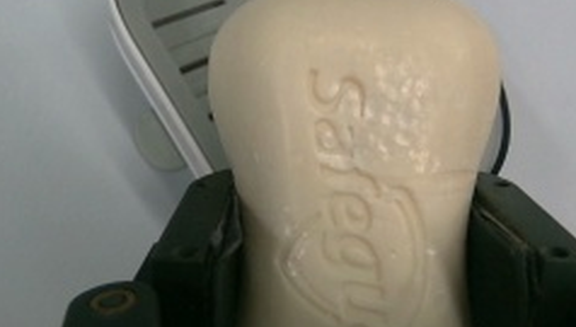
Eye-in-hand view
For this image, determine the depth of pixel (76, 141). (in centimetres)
It's about 19.2 centimetres away.
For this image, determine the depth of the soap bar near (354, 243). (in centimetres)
It's about 8.0 centimetres away.
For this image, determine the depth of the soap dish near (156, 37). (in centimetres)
It's about 14.5 centimetres away.
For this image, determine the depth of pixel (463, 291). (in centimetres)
It's about 8.5 centimetres away.
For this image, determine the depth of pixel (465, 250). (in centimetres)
It's about 8.7 centimetres away.
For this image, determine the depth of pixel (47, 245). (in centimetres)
It's about 18.4 centimetres away.
